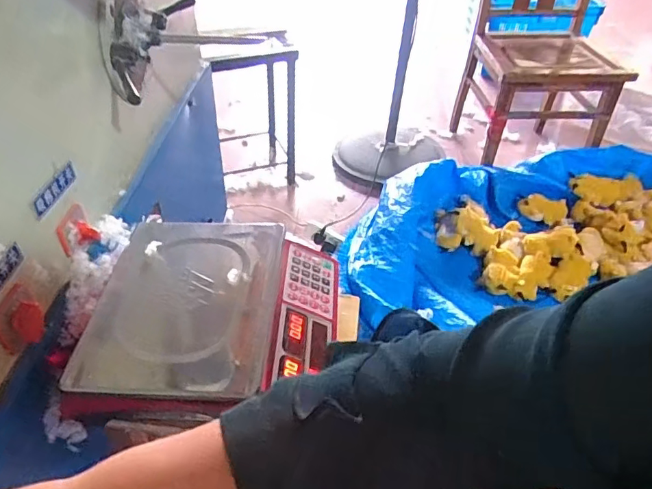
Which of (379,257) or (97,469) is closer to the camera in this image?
(97,469)

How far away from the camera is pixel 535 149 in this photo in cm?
214.8

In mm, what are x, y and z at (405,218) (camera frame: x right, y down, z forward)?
(214, -71, 1356)

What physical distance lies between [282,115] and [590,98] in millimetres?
1149

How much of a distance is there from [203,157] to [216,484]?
1387 mm

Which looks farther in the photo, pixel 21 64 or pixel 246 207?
pixel 246 207

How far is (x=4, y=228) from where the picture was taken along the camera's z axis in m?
0.524

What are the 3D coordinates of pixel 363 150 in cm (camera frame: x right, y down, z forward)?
(13.8, -35.1, 186.9)

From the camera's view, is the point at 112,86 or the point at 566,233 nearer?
the point at 112,86

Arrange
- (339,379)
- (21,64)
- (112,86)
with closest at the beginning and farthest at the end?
(339,379)
(21,64)
(112,86)

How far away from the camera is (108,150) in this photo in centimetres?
74.4

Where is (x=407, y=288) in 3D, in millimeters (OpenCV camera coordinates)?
(195, 107, 1220)

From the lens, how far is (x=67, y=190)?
0.632 meters

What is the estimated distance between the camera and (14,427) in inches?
20.94

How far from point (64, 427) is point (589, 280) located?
4.468 ft

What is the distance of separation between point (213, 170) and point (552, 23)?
1.373 meters

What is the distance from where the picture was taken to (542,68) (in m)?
1.684

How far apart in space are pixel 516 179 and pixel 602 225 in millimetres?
296

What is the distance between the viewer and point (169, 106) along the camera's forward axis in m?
0.976

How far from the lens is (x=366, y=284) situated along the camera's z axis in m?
1.201

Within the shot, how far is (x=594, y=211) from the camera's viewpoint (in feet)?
5.352

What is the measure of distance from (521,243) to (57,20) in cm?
127.5

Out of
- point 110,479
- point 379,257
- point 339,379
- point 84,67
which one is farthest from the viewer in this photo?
point 379,257
